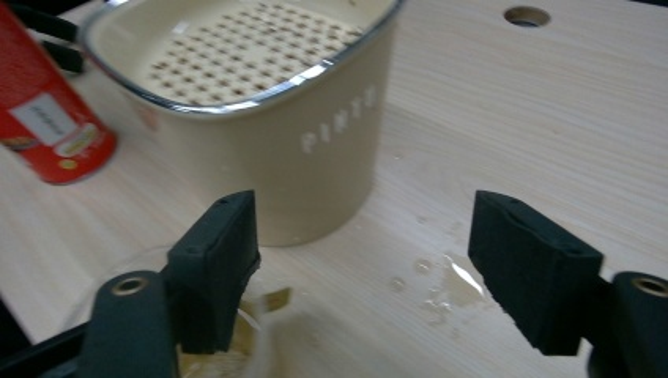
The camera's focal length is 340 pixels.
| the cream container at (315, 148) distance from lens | 16 centimetres |
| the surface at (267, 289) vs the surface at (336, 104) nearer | The surface at (336, 104) |
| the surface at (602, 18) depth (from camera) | 38 centimetres |
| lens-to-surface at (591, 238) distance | 22 centimetres |
